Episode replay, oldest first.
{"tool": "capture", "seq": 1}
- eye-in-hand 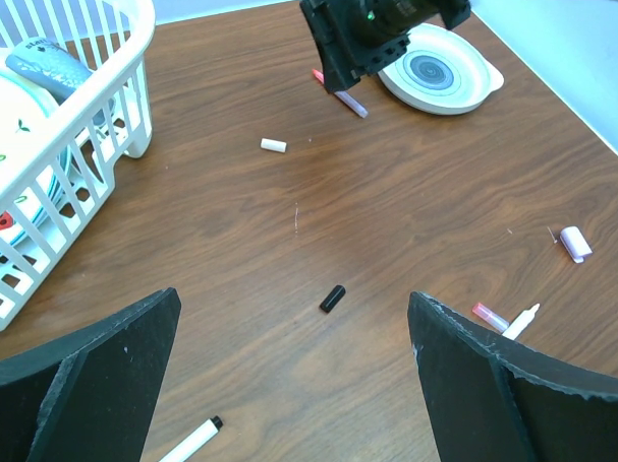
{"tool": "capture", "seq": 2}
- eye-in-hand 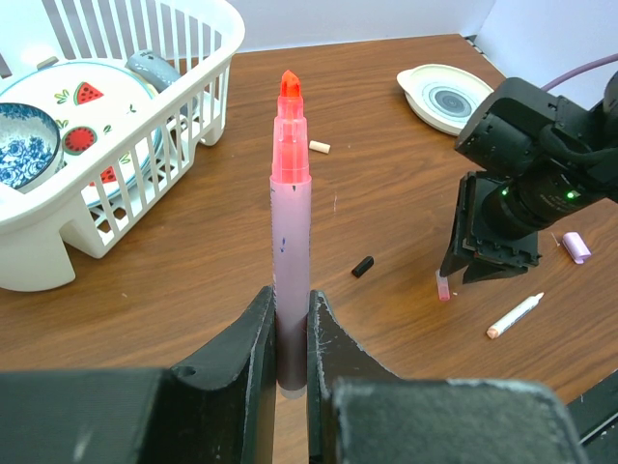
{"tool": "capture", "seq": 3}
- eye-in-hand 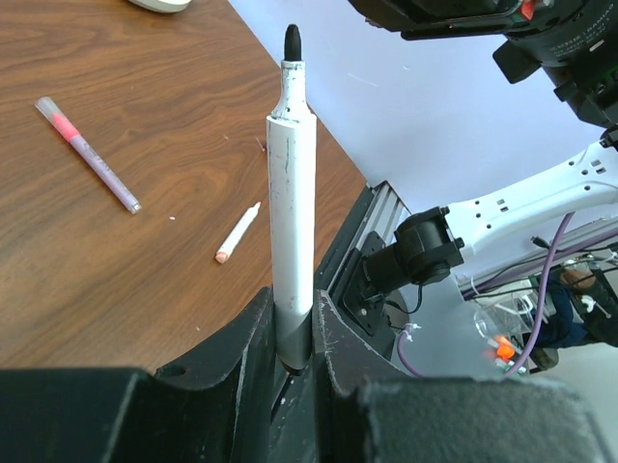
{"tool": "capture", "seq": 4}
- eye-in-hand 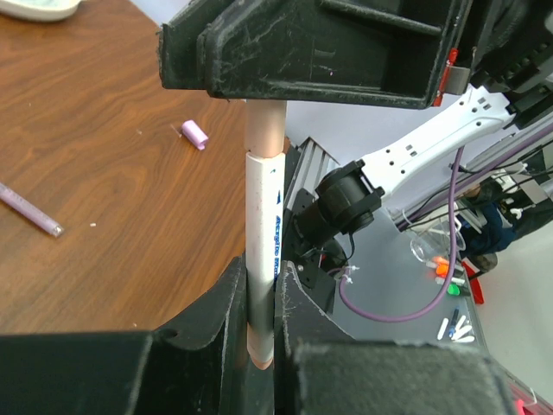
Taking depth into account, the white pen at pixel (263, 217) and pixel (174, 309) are 0.281 metres apart.
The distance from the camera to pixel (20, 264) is 0.282 metres.
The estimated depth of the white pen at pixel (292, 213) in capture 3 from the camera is 0.100 metres.
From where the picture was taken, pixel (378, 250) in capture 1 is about 0.453 metres away.
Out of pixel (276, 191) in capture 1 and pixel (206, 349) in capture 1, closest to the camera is pixel (206, 349) in capture 1.
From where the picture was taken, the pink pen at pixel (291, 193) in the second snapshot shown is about 0.097 metres away.
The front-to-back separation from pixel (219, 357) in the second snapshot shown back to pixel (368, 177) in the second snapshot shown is 0.475 metres.
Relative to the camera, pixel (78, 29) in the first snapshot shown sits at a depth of 0.468 metres.
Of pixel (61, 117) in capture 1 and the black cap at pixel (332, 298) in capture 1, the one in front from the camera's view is pixel (61, 117) in capture 1.
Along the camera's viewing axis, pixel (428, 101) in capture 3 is 0.701 metres out.
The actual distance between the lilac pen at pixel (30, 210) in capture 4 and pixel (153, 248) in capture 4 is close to 0.118 metres.
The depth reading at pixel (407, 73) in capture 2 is 0.691 metres.
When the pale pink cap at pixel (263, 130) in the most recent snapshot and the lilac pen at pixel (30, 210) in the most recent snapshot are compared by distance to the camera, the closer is the pale pink cap.
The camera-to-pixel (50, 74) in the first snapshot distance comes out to 0.402 metres.
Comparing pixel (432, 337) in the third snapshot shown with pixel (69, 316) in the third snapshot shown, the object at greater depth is pixel (432, 337) in the third snapshot shown.
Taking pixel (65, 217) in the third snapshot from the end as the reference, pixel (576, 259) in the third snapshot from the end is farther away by 0.224 metres.
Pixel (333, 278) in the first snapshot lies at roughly 0.427 metres from the camera.
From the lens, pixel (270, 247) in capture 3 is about 0.452 metres away.
